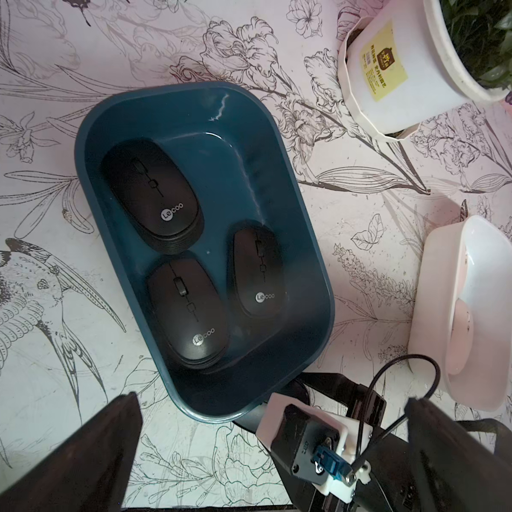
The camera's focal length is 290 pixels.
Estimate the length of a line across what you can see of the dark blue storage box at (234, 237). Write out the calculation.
Real span ≈ 16.4 cm
Endpoints: (120, 282), (306, 210)
Span in the image = √((306 - 120)² + (282 - 210)²) = 199 px
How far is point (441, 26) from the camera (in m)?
0.262
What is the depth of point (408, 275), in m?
0.435
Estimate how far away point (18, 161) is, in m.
0.226
